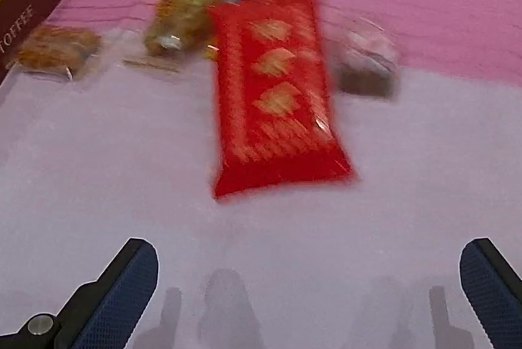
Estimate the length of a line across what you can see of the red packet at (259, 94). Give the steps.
Actual span ≈ 5.4 cm
Opposite edges: (215, 103), (327, 81)
Apparent span = √((327 − 215)² + (103 − 81)²) = 114 px
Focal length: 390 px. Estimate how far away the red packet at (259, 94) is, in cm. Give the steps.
Depth = focal length × actual span / apparent span = 390 × 5.4 / 114 = 18.5 cm
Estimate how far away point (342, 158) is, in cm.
16.8
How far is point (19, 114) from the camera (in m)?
0.207
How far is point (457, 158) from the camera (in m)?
0.178
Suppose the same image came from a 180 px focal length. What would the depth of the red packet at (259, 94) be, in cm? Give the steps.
Depth = focal length × actual span / apparent span = 180 × 5.4 / 114 = 8.5 cm
